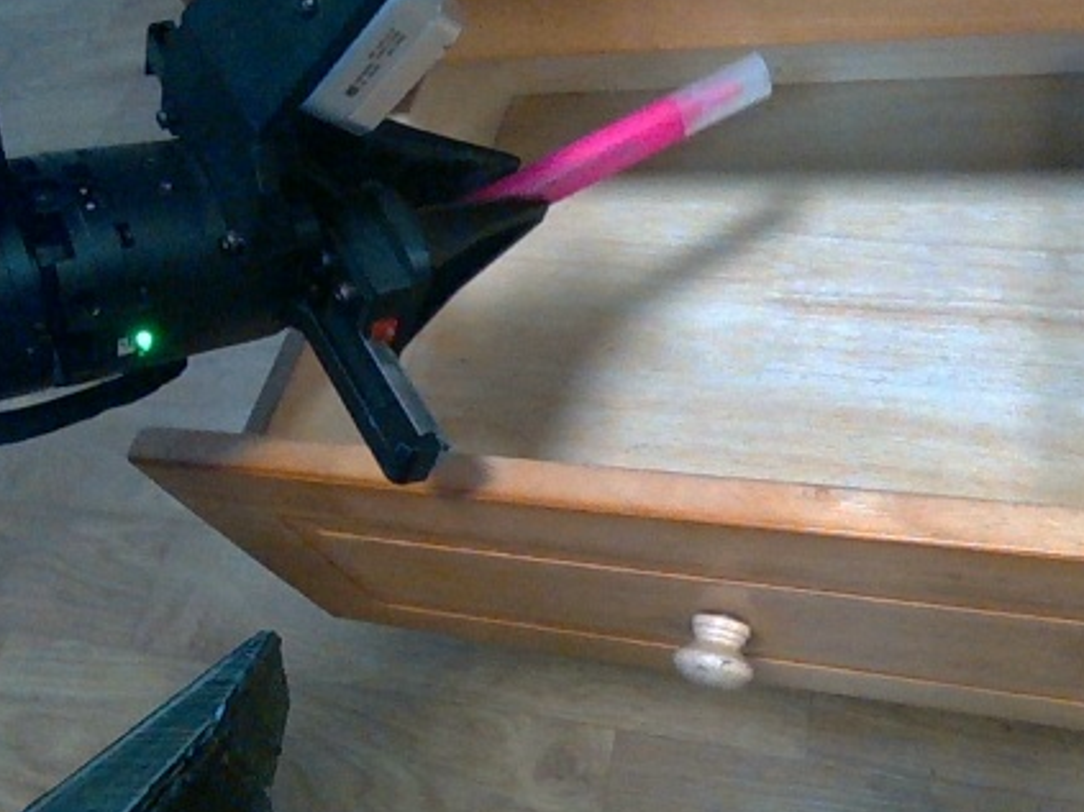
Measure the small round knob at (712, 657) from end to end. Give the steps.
True size: about 2.2 cm
Edges: (712, 613), (712, 687)
Apparent size = 687 - 613 = 74 px
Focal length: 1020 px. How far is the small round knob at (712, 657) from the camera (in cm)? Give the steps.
Depth = focal length * true size / apparent size = 1020 * 2.2 / 74 = 30.3 cm
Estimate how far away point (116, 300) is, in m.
0.24
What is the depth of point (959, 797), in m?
0.58
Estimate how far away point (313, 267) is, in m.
0.26
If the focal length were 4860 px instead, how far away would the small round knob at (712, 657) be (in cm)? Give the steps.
Depth = focal length * true size / apparent size = 4860 * 2.2 / 74 = 144.5 cm
